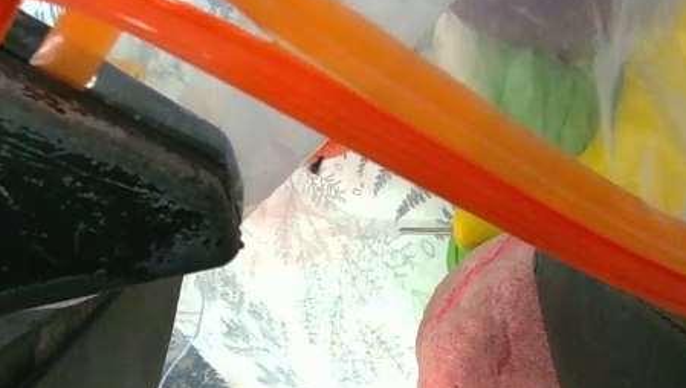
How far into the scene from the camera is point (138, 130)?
73 mm

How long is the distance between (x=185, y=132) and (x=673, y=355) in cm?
6.7

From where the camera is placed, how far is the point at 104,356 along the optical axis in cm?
10.9

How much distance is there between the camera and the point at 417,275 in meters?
0.297

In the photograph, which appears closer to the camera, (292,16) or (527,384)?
(292,16)

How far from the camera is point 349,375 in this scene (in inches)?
12.35

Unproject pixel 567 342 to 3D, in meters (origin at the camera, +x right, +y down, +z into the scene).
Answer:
(0.043, 0.029, 0.127)

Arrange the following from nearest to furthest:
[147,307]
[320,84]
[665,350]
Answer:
[320,84] → [665,350] → [147,307]

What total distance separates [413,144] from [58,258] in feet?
0.143

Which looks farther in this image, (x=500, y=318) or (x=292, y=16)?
(x=500, y=318)

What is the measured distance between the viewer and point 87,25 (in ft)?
0.220

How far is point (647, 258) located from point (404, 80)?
1.39 inches

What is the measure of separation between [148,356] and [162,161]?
71 mm

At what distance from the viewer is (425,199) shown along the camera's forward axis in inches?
11.74

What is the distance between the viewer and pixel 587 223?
7.2 cm

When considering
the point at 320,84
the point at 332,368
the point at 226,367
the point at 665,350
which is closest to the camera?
the point at 320,84

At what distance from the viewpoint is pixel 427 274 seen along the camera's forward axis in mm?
294

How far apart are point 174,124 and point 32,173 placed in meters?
0.016

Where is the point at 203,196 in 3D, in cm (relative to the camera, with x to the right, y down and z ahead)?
(-1.6, 0.0, 7.5)

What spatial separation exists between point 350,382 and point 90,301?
0.225 metres

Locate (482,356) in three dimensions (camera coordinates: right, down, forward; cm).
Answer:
(3.0, 3.5, 14.2)

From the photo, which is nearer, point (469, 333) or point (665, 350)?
point (665, 350)

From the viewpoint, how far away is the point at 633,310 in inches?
3.80
